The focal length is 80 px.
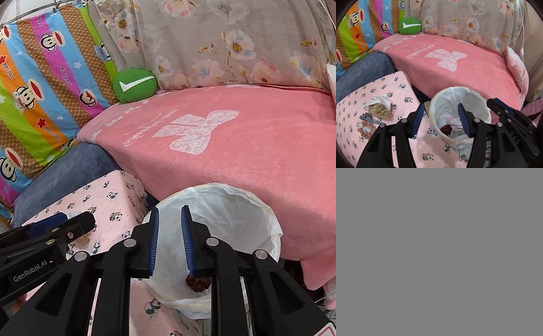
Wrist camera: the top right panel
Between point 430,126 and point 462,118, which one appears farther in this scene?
point 430,126

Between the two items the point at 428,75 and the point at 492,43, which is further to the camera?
the point at 492,43

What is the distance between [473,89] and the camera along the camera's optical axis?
34.4 cm

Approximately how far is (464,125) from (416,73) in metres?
0.436

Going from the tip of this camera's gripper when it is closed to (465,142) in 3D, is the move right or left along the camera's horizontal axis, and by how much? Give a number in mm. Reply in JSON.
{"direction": "right", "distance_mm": 75}

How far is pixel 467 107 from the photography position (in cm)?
41.0

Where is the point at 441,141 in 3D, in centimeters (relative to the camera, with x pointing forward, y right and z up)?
(20.5, -0.1, -17.7)

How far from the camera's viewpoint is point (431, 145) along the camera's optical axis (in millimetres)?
191

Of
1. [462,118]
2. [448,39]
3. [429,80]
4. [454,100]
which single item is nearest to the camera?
[462,118]

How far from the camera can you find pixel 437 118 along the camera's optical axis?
0.440 metres

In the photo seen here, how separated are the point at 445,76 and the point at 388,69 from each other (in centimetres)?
58.1

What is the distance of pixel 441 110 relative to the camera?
0.424 meters

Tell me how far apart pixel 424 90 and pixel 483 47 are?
30.73 inches

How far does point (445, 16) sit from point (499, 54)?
0.758 metres

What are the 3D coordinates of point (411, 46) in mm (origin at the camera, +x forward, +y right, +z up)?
(563, -243, 311)

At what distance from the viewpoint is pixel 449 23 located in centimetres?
72.6

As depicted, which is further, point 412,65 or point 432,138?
point 412,65

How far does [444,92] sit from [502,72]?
0.465 metres

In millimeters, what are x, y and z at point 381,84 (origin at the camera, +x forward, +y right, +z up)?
(329, -312, 1)

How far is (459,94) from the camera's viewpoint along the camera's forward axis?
1.233 ft

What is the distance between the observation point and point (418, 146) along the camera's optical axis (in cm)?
18.4

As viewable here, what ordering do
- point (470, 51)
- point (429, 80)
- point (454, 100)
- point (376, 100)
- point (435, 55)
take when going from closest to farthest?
1. point (376, 100)
2. point (454, 100)
3. point (429, 80)
4. point (435, 55)
5. point (470, 51)

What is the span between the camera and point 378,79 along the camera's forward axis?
0.351 m

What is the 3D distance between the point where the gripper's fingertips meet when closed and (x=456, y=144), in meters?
0.165

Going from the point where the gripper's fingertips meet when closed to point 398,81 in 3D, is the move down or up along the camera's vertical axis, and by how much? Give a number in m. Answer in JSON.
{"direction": "up", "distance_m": 0.050}

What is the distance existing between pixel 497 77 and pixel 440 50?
0.435 metres

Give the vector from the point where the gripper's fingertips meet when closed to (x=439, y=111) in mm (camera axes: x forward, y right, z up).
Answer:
(293, -8, -115)
